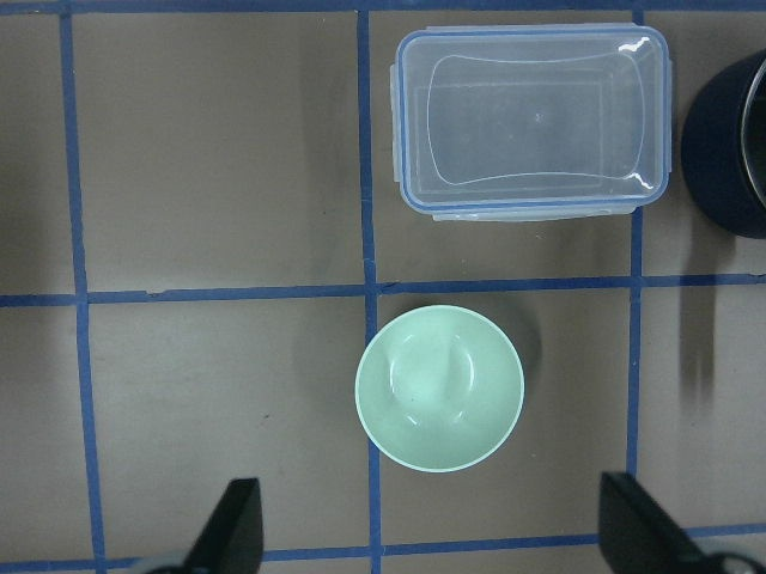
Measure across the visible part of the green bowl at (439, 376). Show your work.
Physical size ≈ 13.2 cm
Edge pixels: (356, 388), (523, 388)
Size in pixels = 523 - 356 = 167 px
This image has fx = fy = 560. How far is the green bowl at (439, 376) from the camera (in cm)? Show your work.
Distance from the camera = focal length × physical size / size in pixels = 560 × 13.2 / 167 = 44.3 cm
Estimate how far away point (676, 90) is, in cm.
48.0
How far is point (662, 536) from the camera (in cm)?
11.3
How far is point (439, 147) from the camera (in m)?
0.40
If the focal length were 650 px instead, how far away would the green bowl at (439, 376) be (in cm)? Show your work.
Distance from the camera = focal length × physical size / size in pixels = 650 × 13.2 / 167 = 51.4 cm
